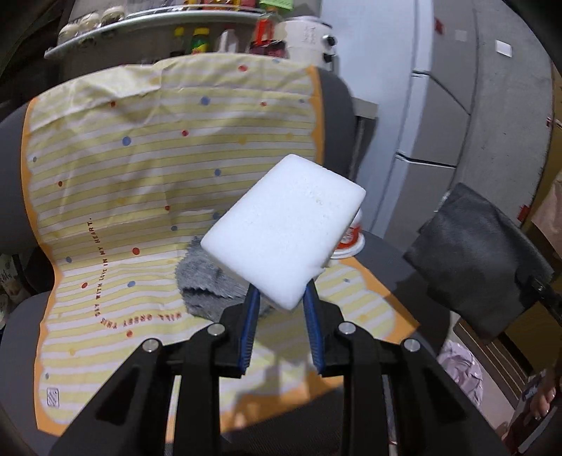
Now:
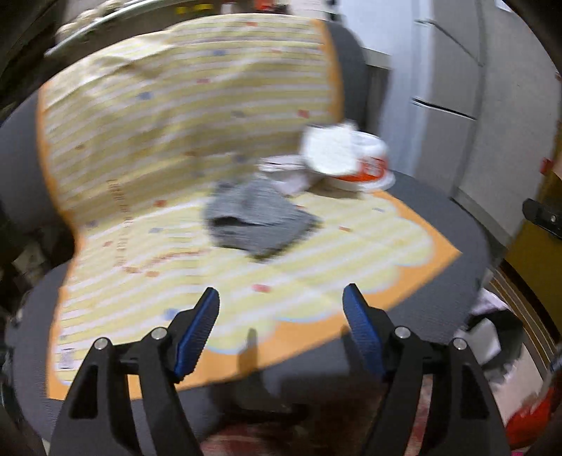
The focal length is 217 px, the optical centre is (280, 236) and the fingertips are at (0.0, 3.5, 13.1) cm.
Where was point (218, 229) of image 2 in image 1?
[188, 299]
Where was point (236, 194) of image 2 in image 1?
[208, 262]
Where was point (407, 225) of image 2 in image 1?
[372, 297]
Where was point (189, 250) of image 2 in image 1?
[163, 313]
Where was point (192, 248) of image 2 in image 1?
[166, 311]
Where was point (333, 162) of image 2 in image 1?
[306, 231]
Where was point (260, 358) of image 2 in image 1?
[227, 424]
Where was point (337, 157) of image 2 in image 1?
[310, 225]
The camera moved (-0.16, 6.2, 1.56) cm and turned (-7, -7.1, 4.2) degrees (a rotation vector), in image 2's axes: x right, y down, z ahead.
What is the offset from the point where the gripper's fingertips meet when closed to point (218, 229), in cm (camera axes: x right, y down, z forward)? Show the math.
In image 1: (188, 299)
Lens distortion: too large to triangulate
Depth ≈ 25.1 cm
Right of the camera ≈ -7.4 cm
Down from the camera ≈ -0.7 cm
From the fingertips = (right, down, depth) - fingertips = (-7.4, -0.7, 25.1) - (0.0, 3.5, 13.1) = (-7.4, -4.2, 12.0) cm
Between the fingers? no
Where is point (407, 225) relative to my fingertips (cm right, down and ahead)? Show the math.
In image 1: (372, 297)
Lens distortion: too large to triangulate
Depth ≈ 27.2 cm
Right of the camera ≈ 18.3 cm
Down from the camera ≈ -1.6 cm
From the fingertips = (right, down, depth) - fingertips = (18.3, -1.6, 27.2) - (0.0, 3.5, 13.1) = (18.3, -5.1, 14.1) cm
Between the fingers? no
